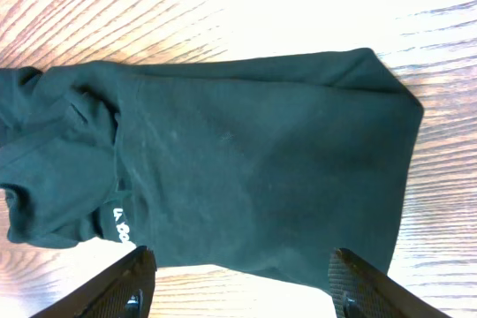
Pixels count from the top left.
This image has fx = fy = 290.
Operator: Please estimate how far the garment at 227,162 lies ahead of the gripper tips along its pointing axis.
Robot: Approx. 110 millimeters
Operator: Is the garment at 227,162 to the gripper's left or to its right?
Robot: Left
